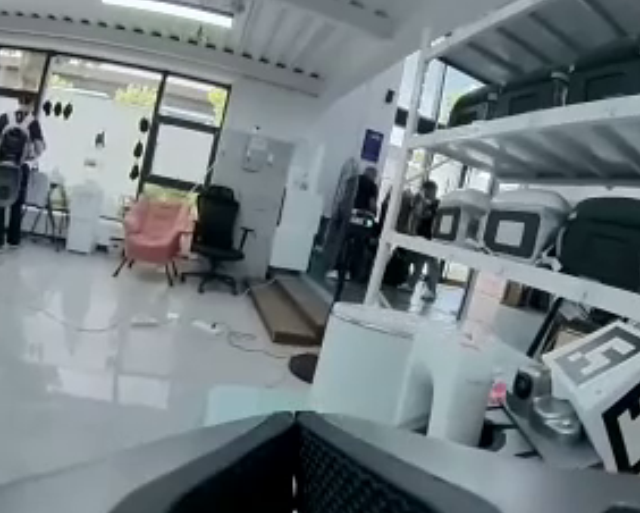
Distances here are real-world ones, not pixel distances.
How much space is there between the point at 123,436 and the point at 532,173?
2.145 meters

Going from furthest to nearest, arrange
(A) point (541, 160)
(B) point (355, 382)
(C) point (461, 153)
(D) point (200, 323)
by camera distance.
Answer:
(D) point (200, 323) > (C) point (461, 153) > (A) point (541, 160) > (B) point (355, 382)

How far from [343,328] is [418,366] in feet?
0.223

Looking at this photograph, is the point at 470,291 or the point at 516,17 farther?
the point at 470,291

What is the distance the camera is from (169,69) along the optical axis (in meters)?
3.838

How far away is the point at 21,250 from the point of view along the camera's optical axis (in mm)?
2933

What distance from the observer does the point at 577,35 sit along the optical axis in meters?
0.944

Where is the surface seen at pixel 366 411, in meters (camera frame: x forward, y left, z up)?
(0.261, -0.038, -0.123)

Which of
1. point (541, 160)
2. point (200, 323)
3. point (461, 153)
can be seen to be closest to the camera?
point (541, 160)

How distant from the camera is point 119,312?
2.393 meters

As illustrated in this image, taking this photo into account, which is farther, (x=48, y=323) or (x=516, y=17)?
(x=48, y=323)

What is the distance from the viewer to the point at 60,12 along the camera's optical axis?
286.7 centimetres

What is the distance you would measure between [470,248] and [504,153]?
0.400 m

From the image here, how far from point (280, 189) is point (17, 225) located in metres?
3.125

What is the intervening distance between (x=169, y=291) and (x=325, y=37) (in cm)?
306.2

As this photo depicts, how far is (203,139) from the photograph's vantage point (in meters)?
4.187

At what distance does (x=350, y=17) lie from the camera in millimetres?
2525

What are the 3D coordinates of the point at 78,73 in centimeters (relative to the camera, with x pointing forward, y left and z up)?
(348.0, 312.0, 238.4)

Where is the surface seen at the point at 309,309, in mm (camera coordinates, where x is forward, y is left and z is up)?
(3235, 94, -509)

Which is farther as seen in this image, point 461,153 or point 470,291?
point 470,291

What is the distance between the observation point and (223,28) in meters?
3.254

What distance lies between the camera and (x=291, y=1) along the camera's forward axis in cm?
234.3

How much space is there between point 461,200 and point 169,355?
1.888m
